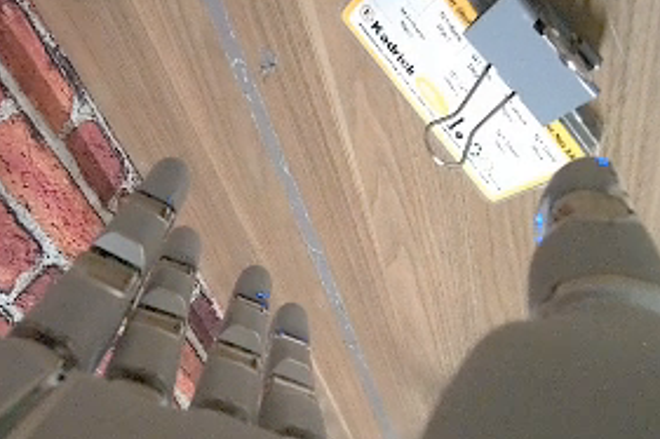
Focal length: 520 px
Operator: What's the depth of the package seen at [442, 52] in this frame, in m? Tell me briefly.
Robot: The depth of the package seen at [442, 52] is 0.245 meters.
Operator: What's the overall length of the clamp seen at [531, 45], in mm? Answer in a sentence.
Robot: The estimated length of the clamp seen at [531, 45] is 52 millimeters.
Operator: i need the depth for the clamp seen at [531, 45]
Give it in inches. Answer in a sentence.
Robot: Along the camera's viewing axis, the clamp seen at [531, 45] is 8.0 inches out.
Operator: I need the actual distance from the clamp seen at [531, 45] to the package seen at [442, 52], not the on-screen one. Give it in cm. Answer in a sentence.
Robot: The real-world distance between the clamp seen at [531, 45] and the package seen at [442, 52] is approximately 4.8 centimeters.
